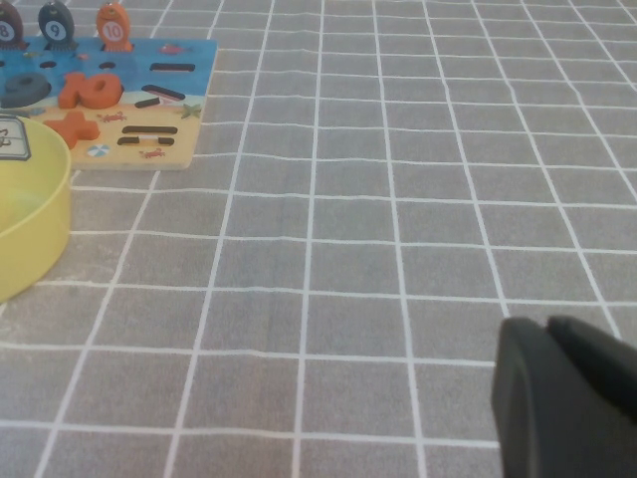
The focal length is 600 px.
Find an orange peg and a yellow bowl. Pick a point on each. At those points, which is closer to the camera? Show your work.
Orange peg: at (113, 24), depth ≈ 47.0 cm
Yellow bowl: at (34, 183), depth ≈ 33.8 cm
Comparison: 33.8 < 47.0
Closer: yellow bowl
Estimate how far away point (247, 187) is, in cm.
36.0
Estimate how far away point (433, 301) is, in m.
0.294
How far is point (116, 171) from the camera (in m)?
0.371
